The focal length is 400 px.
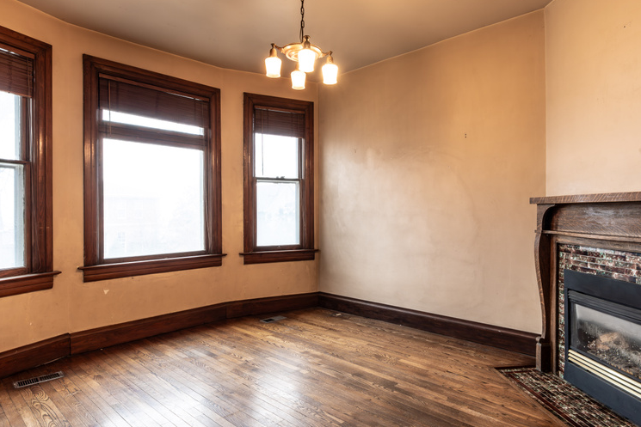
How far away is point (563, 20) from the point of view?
3153 mm

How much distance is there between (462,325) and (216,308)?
2.83 metres

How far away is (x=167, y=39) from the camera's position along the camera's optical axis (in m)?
4.14

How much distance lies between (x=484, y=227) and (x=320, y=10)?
256cm

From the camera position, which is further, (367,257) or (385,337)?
(367,257)

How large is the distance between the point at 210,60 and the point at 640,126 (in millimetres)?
4212

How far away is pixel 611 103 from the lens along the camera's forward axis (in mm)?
2678

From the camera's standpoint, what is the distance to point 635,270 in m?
2.38

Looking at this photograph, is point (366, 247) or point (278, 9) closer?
point (278, 9)

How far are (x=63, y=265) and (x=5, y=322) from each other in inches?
24.0

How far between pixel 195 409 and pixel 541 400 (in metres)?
2.35

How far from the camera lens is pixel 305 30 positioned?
3.91 meters

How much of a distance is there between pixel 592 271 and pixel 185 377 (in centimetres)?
316

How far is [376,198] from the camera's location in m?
4.86

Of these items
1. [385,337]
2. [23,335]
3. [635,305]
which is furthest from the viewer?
[385,337]

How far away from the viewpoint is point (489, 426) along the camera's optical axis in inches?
94.4

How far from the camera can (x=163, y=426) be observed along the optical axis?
98.4 inches

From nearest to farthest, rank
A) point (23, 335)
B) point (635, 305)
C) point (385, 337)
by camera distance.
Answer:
point (635, 305)
point (23, 335)
point (385, 337)

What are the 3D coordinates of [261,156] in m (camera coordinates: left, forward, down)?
(0.76, 5.23, -0.75)

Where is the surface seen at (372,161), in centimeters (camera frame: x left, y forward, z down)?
(-65, 489, -65)

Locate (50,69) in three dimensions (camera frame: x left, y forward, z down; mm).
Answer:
(2406, 3605, -1295)

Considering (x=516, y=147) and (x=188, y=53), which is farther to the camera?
(x=188, y=53)

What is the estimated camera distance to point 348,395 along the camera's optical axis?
2.85 m
